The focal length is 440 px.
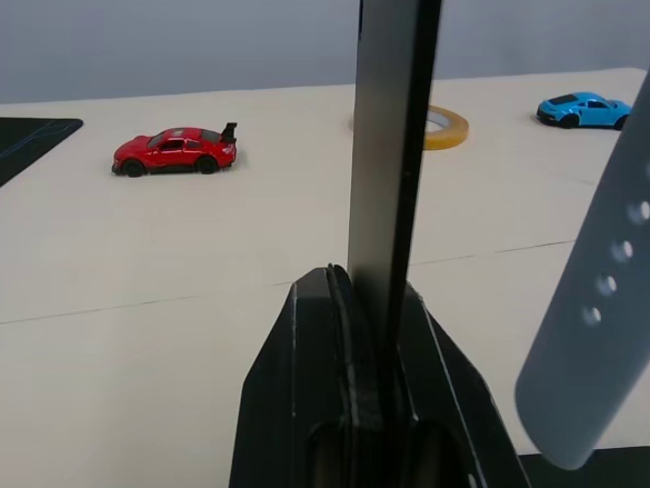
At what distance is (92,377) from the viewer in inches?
7.24

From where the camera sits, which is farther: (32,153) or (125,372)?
(32,153)

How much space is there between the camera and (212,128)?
45.5 cm

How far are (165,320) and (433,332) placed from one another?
0.177m

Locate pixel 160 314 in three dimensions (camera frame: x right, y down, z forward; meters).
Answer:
(-0.084, 0.036, 0.219)

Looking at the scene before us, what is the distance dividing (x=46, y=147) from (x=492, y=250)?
40.0cm

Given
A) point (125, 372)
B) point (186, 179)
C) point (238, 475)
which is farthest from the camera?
point (186, 179)

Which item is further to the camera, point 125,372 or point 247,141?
point 247,141

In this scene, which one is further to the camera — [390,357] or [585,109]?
[585,109]

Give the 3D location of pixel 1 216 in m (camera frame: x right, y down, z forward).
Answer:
(-0.227, -0.020, 0.297)

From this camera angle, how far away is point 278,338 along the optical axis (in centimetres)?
6.8

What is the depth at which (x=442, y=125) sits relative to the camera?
18.37 inches

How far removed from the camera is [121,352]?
19.7 centimetres

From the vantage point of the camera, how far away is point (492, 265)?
0.262 meters

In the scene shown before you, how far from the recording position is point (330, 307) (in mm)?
72

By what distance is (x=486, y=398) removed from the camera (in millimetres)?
63

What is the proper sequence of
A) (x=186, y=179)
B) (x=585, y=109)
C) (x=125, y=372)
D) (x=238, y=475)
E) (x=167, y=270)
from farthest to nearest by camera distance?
(x=585, y=109), (x=186, y=179), (x=167, y=270), (x=125, y=372), (x=238, y=475)

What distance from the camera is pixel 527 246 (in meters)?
0.281

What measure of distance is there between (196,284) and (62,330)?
2.68 inches

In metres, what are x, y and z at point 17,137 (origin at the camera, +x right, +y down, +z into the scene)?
(-0.304, -0.105, 0.420)

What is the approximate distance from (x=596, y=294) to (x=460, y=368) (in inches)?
1.72

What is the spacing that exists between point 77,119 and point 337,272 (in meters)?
0.487
